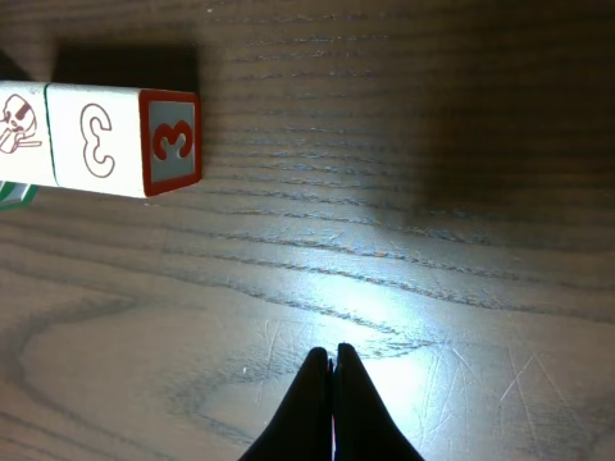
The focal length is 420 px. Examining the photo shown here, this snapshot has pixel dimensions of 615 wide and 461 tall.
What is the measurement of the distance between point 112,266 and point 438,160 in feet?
0.418

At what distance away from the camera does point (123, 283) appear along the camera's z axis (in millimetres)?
165

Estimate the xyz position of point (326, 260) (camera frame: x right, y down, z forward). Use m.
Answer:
(0.006, 0.010, 0.136)

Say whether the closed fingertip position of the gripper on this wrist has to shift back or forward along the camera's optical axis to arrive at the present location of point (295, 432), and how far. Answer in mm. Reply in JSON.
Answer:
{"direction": "back", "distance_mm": 35}

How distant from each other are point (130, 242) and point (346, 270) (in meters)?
0.083

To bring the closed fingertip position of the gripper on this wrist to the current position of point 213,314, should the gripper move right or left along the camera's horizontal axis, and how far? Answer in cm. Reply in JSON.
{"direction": "left", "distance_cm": 3.8}

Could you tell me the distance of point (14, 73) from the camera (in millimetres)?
153

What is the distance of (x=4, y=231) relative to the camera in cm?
17.7

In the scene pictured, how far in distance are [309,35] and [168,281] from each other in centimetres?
9.9

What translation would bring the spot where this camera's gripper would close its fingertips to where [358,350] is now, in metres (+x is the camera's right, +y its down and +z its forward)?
(0.014, 0.006, 0.045)

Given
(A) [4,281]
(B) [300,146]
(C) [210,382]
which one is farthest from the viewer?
(A) [4,281]

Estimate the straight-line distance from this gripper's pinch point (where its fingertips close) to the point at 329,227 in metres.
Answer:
0.052

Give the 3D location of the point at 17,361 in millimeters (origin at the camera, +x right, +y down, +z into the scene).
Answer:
(-135, 61, 198)

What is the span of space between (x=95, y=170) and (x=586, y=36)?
13.2cm

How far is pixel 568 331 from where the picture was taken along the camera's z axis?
4.63 inches

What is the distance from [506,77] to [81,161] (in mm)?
117

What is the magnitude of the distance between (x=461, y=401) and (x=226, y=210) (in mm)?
100

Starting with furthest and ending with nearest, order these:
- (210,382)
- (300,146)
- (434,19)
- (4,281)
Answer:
(4,281) > (210,382) > (300,146) > (434,19)

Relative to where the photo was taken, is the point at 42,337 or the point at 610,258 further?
the point at 42,337

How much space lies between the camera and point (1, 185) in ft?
0.490

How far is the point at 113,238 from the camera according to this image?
0.527 ft

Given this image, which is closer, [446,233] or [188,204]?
[446,233]

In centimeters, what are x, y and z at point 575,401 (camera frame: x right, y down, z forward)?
(8.2, 5.2, 12.2)

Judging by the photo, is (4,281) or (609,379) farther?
(4,281)

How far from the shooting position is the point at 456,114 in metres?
0.112

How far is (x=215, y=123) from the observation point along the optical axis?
0.135 metres

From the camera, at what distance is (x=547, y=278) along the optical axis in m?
0.116
